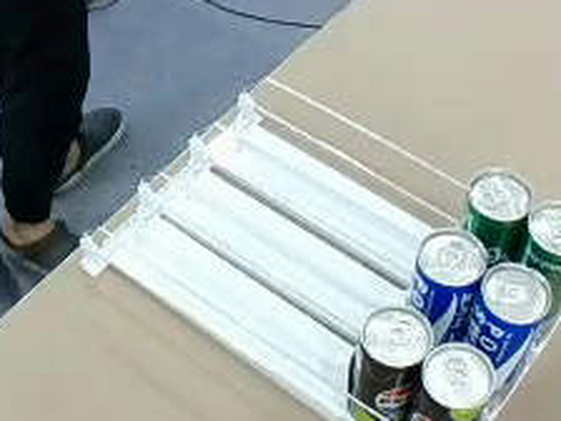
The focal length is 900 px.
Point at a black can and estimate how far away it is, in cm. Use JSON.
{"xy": [394, 347], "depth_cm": 61.8}
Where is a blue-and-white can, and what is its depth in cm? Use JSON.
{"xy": [517, 296], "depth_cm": 61.0}
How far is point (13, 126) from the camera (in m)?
1.607
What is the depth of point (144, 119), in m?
2.130
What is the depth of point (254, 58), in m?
2.228
